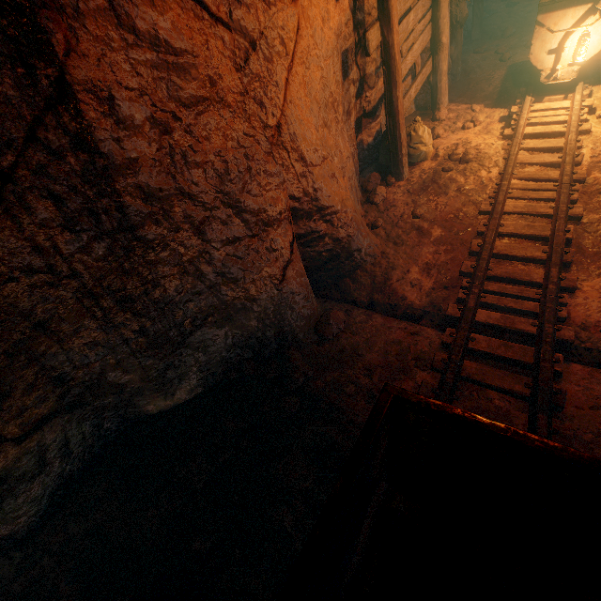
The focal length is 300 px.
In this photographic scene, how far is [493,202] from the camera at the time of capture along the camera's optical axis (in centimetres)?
439

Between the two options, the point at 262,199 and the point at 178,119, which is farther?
the point at 262,199

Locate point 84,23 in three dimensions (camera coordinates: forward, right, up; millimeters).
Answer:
(1762, -1269, 1627)

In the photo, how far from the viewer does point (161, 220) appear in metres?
2.55

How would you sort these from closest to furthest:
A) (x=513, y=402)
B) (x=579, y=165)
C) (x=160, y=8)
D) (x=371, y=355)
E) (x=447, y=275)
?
(x=160, y=8)
(x=513, y=402)
(x=371, y=355)
(x=447, y=275)
(x=579, y=165)

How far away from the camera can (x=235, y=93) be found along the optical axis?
2691mm

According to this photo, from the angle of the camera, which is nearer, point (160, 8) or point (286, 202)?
point (160, 8)

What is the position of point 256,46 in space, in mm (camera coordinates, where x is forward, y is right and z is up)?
(2697, -392, 2280)

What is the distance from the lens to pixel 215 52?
2.44m

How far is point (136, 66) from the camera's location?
6.68 ft

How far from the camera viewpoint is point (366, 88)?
16.6ft

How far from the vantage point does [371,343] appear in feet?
11.7

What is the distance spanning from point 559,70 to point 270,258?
6.13 m

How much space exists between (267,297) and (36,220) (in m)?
2.05

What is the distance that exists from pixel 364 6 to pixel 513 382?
16.8ft

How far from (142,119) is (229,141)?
79cm

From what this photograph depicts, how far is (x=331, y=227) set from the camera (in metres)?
4.13

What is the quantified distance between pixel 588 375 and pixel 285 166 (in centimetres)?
370

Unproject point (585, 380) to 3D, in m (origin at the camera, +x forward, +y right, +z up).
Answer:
(2.84, 2.70, -0.76)

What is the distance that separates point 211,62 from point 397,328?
3.27 m

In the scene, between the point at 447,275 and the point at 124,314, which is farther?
the point at 447,275

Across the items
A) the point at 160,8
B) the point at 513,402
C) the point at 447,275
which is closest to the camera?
the point at 160,8

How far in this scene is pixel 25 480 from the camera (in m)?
2.31
